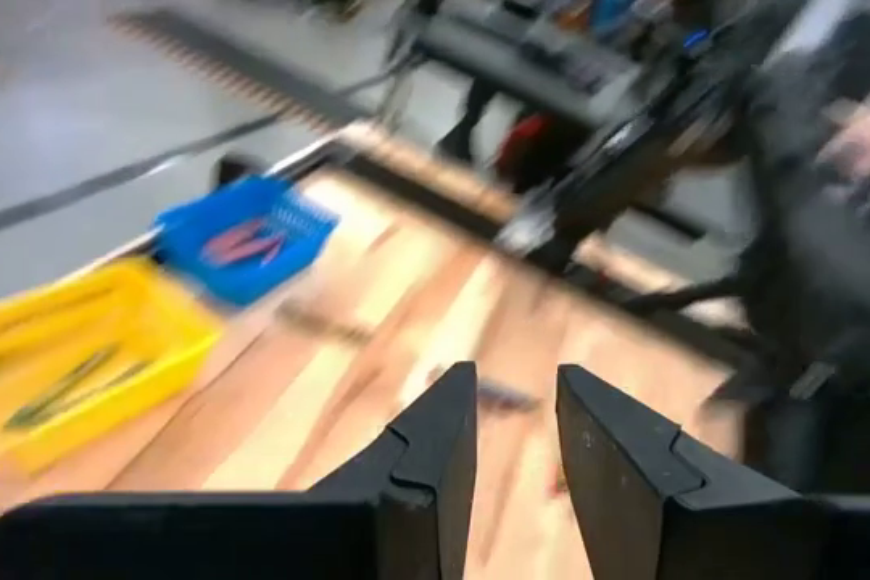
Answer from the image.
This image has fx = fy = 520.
[request] How far to go forward till I'm level with the yellow bin seen at (63, 363)?
[reply] 26.1 cm
[request] How much do the fingers need to go left or right to get in line with the yellow bin seen at (63, 363)?
[reply] left: 32.8 cm
